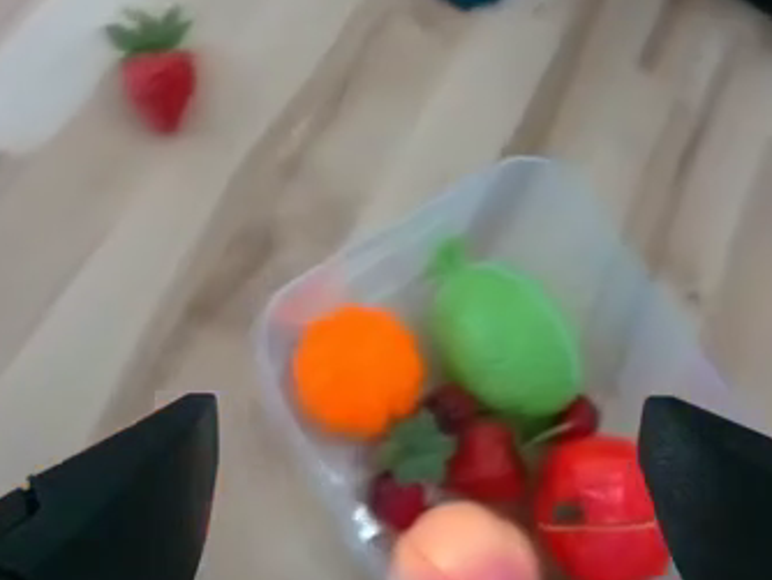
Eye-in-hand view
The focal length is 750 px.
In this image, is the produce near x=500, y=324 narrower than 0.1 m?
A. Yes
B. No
A
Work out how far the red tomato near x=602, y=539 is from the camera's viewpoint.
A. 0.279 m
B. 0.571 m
A
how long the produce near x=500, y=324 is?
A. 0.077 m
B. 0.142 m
A
